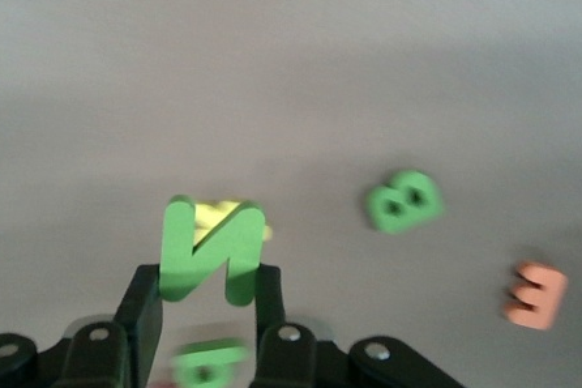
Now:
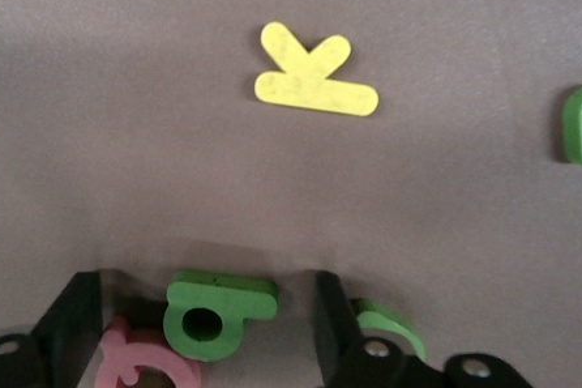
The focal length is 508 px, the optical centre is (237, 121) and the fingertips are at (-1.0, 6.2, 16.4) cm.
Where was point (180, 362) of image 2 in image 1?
out of view
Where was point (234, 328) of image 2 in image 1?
[221, 372]
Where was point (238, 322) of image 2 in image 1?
[223, 368]
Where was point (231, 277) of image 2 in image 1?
[215, 342]
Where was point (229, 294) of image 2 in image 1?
[215, 354]
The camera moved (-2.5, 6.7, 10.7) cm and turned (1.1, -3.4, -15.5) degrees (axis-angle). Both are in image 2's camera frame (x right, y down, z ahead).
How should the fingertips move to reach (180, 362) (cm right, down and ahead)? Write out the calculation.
In image 1: out of view, so can't triangulate
Depth ≈ 15.0 cm
Right of the camera = (x − centre x) × depth ÷ focal length = (180 − 237) × 15.0 ÷ 508 = -1.7 cm
Down from the camera = (y − centre y) × depth ÷ focal length = (362 − 121) × 15.0 ÷ 508 = 7.1 cm
Offset = (right, down, depth) − fingertips = (-1.7, 7.1, 15.0) − (-1.0, 6.2, 16.4) = (-0.7, 0.9, -1.4) cm
Between the fingers? yes
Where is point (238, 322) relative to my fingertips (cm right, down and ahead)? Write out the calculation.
In image 1: (223, 368)
Lens distortion: small
With the camera's turn undone = (223, 368) rotated by (-1.1, 3.4, 15.5) degrees = (186, 370)
Parallax in x = 186 − 238 = -52 px
Pixels from centre = 186 − 237 = -51 px
Depth = (focal length × move right − pixels from centre × move ahead) ÷ parallax = (508 × (-2.5) − (-51) × 10.7) ÷ (-52) = (-1270 − (-545.7)) ÷ (-52) = -724.3 ÷ (-52) = 13.9 cm
Right of the camera = (x − centre x) × depth ÷ focal length = (238 − 237) × 13.9 ÷ 508 = 0.0 cm
Down from the camera = (y − centre y) × depth ÷ focal length = (322 − 121) × 13.9 ÷ 508 = 5.5 cm
Offset = (right, down, depth) − fingertips = (0.0, 5.5, 13.9) − (-1.0, 6.2, 16.4) = (1.0, -0.7, -2.5) cm
Between the fingers? yes
